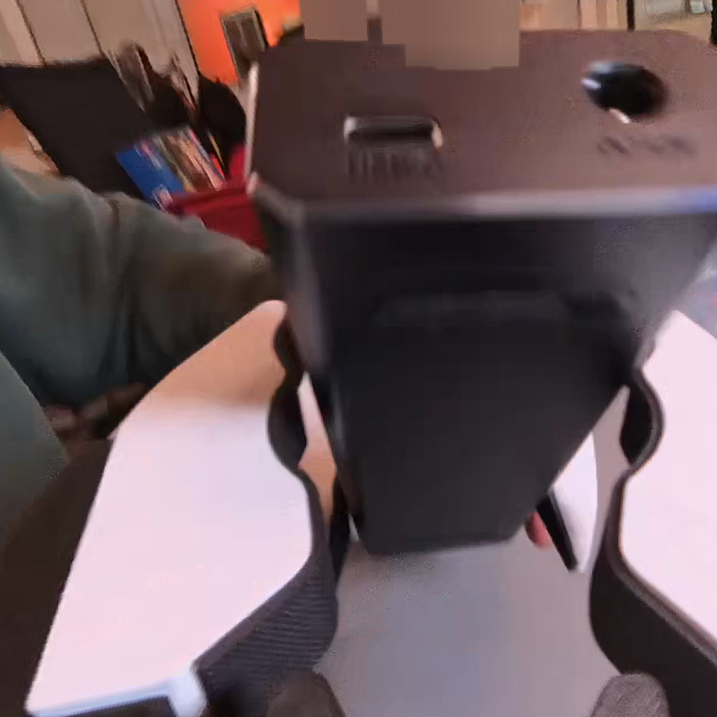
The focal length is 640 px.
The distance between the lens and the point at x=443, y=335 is 3.4 in.
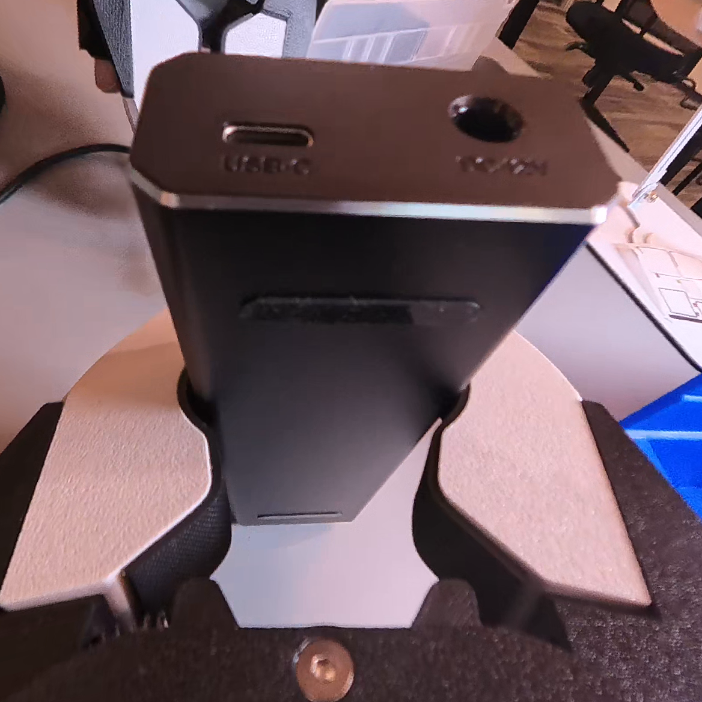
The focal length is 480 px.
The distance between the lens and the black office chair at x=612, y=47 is 83.9 in.
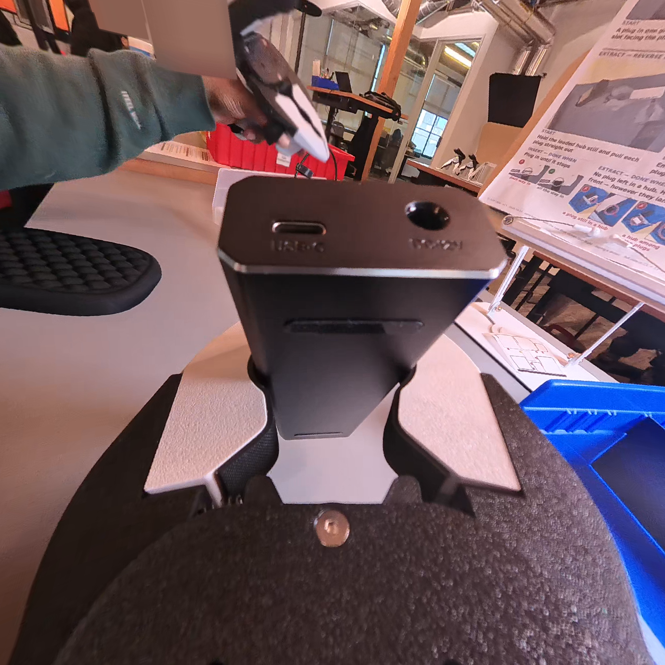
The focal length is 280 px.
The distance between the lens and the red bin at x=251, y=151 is 30.0 in.
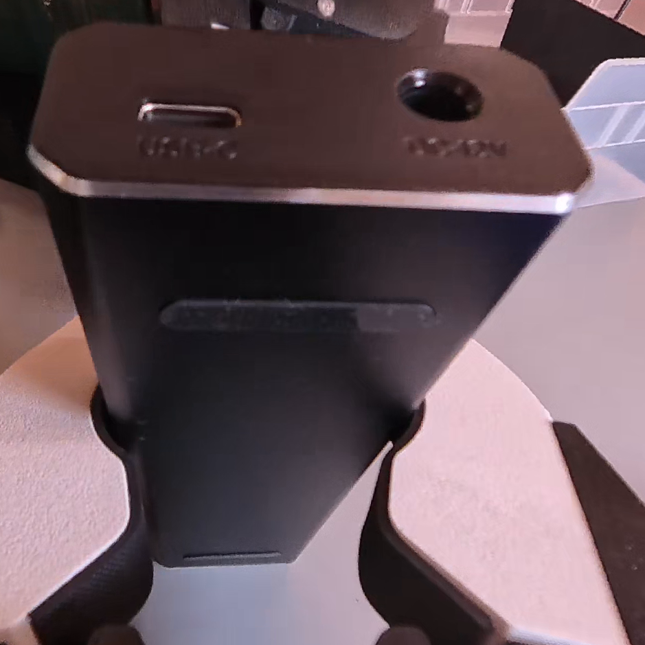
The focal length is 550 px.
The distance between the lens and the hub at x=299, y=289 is 2.3 in.
